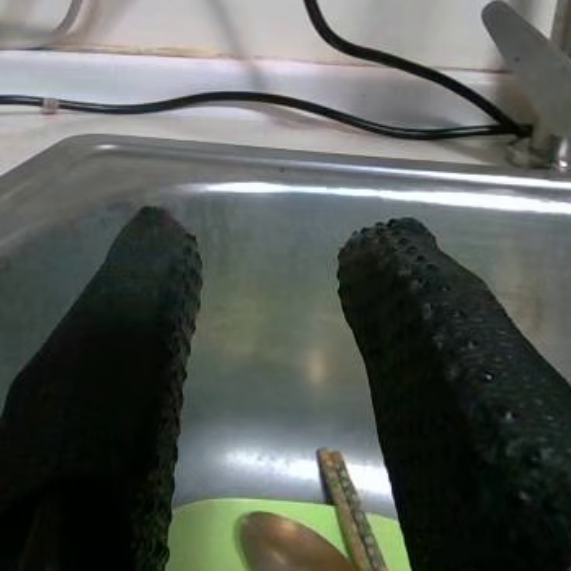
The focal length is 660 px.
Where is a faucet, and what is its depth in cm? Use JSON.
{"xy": [558, 69], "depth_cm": 28.5}
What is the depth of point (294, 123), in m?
0.404
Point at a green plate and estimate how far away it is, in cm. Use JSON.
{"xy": [208, 558], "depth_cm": 30.1}
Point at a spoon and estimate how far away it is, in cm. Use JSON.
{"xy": [287, 557], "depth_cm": 30.7}
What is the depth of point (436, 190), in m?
0.318
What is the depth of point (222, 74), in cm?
41.7
